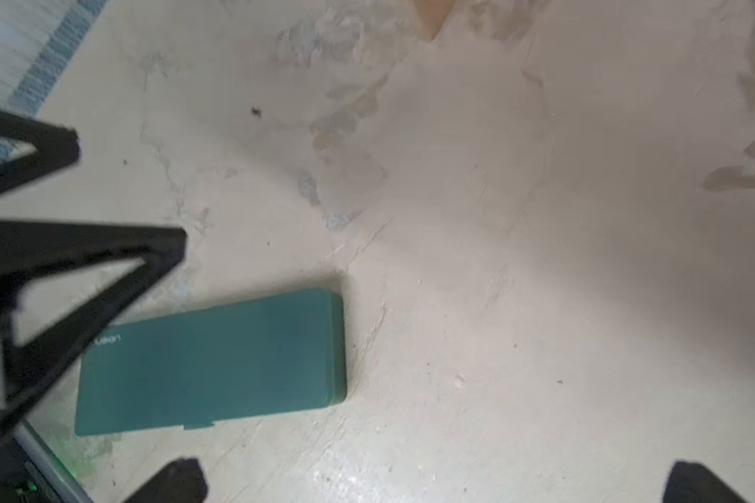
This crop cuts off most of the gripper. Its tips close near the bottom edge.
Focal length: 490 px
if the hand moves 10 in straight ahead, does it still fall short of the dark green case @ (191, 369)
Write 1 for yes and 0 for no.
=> 0
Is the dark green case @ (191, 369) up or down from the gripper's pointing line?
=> Down.
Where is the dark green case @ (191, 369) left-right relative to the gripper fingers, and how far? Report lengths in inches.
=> 6.4 in to the left.
